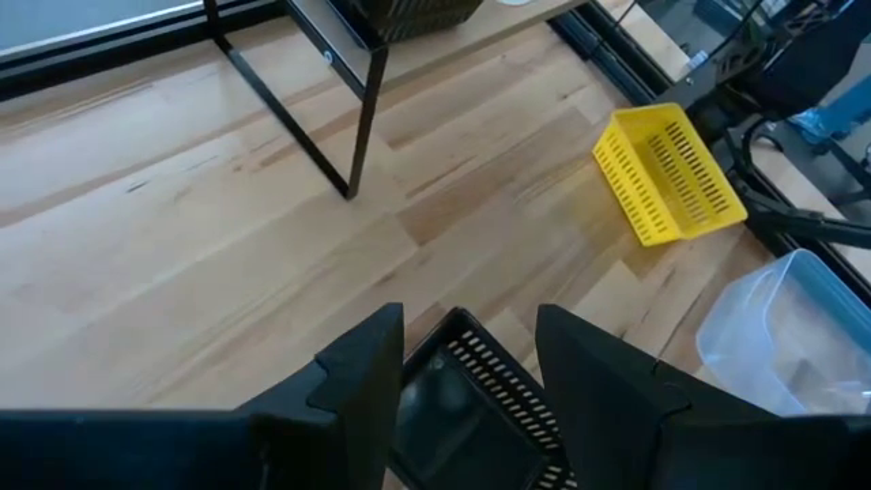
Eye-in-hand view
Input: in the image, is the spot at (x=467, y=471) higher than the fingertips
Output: No.
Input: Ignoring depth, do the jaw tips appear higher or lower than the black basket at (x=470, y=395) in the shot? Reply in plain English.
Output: The jaw tips are higher in the shot.
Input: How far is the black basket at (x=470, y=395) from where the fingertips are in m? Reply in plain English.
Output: Around 0.262 m, I'd say.
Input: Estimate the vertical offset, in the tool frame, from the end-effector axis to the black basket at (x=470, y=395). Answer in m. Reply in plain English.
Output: It's 0.175 m down.
